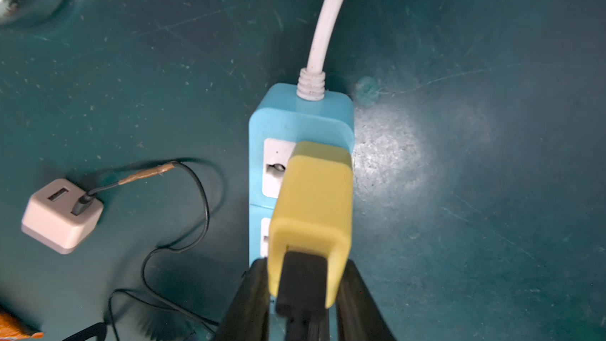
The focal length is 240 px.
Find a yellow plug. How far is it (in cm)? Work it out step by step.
Location: (310, 227)
Endpoints: (273, 214), (351, 232)
Apparent span = sqrt((351 - 273)^2 + (232 - 214)^2) = 80 px
Real span ≈ 2.6 cm
Distance from the camera = focal length * real span / apparent span = 240 * 2.6 / 80 = 7.8 cm
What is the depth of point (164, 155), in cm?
17.3
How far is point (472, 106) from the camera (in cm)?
12.4
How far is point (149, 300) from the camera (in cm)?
27.0
